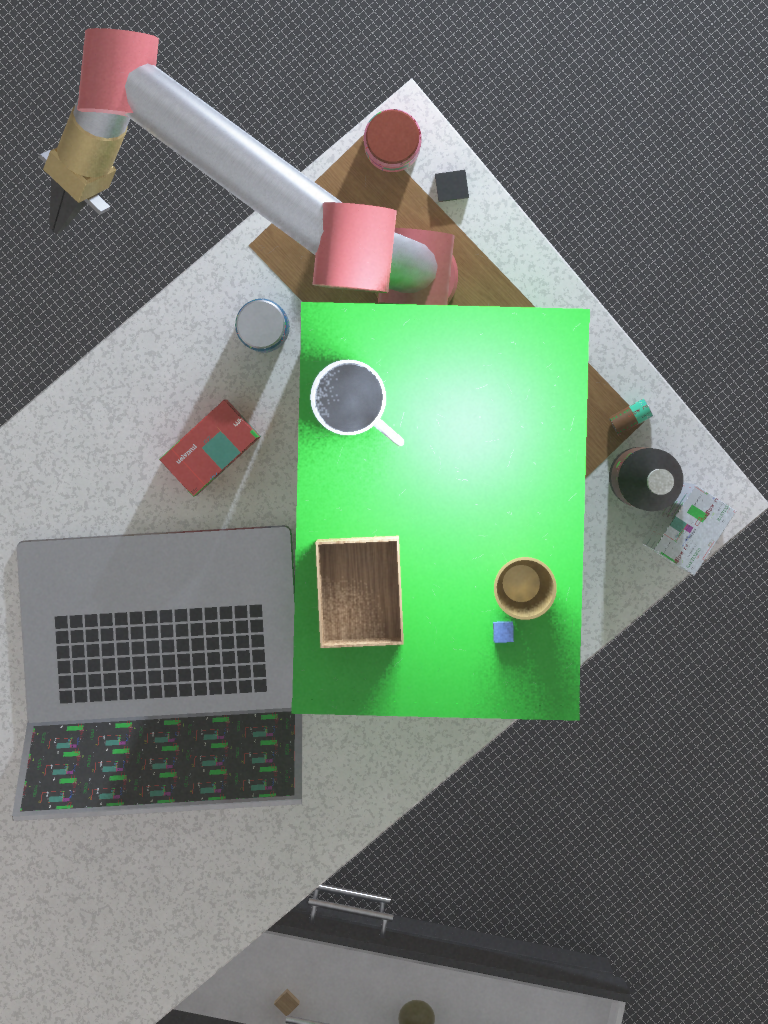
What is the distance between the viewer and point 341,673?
3.13 metres

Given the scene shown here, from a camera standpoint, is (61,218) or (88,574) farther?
(88,574)

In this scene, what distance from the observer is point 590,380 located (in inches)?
144.29

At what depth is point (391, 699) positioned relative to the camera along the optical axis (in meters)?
3.14

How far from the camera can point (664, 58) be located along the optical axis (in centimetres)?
445.4

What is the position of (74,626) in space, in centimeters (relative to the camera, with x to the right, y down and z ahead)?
(-39.2, 14.5, 366.4)

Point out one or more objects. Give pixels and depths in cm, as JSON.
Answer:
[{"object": "battery", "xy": [630, 416], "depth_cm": 364.0}, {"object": "box", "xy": [210, 447], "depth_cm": 359.6}]

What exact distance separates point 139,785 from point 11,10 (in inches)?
57.90

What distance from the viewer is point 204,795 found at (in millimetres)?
3495

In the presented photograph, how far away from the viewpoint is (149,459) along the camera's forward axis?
144.48 inches

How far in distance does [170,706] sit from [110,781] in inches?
6.66

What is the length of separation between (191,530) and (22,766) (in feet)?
1.21

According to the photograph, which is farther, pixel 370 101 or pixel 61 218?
pixel 370 101

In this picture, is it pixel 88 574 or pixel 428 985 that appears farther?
pixel 428 985

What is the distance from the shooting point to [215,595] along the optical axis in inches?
144.22

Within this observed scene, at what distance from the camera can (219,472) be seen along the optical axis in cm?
359.7

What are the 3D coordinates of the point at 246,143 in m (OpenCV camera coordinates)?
(-0.152, -0.406, 3.188)

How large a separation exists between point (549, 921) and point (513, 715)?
1.43 metres
